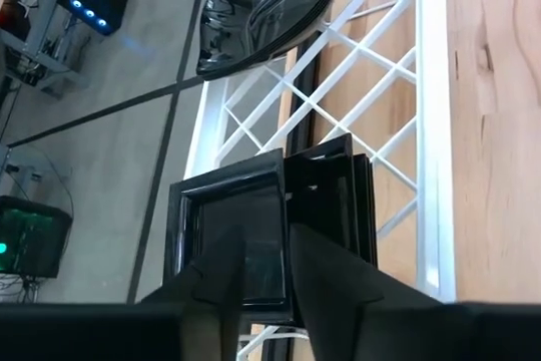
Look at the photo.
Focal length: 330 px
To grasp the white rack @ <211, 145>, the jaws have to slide left.
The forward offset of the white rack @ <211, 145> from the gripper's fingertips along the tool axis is 11 cm.
